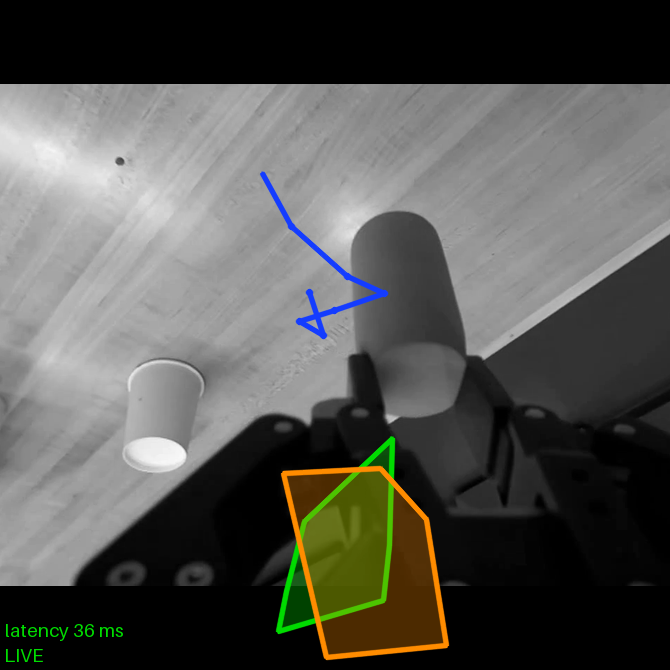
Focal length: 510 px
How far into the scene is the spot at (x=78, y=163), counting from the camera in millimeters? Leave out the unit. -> 382
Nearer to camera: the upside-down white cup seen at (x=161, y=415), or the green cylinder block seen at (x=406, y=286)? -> green cylinder block
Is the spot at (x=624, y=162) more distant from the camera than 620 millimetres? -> No.
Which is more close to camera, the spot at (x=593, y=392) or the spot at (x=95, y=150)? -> spot at (x=95, y=150)
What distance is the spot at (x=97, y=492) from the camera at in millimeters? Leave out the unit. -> 667
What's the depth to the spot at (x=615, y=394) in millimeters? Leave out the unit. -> 2226
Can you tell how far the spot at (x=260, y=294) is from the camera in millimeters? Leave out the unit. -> 482
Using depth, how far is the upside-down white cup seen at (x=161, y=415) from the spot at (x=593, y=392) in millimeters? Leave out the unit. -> 2142
